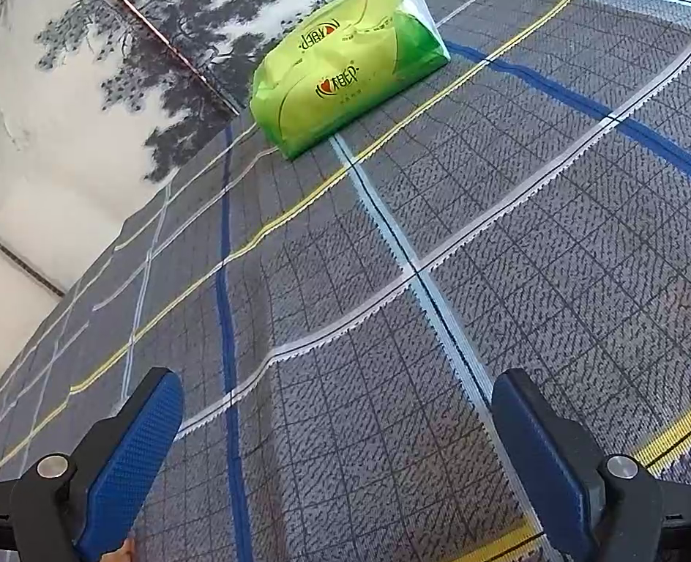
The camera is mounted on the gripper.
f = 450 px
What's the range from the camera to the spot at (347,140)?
Estimated at 28.3 cm.

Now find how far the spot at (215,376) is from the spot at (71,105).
I get 58.5 cm.

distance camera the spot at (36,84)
Its depth is about 52.4 cm.

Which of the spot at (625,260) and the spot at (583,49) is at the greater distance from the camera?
The more distant is the spot at (583,49).

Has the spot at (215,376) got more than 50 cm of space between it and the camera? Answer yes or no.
No

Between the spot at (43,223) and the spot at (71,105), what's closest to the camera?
the spot at (71,105)

